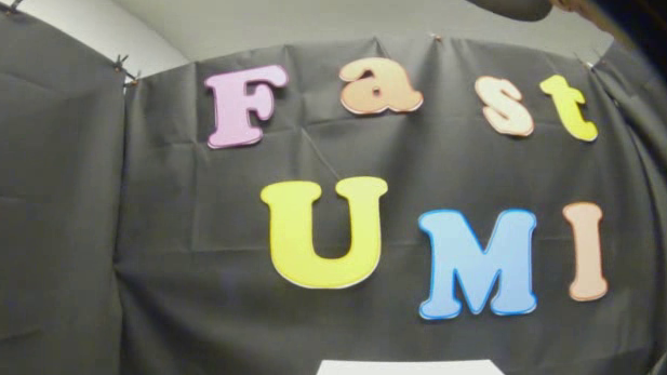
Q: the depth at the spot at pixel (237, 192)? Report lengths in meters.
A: about 0.992 m
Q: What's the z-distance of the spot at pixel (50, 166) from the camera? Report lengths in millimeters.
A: about 725 mm
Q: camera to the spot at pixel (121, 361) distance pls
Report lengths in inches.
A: about 31.2 in
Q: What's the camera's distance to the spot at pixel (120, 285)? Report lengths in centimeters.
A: about 87.4 cm
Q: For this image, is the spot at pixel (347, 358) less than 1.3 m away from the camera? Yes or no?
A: yes
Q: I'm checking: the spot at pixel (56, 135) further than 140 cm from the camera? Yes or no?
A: no
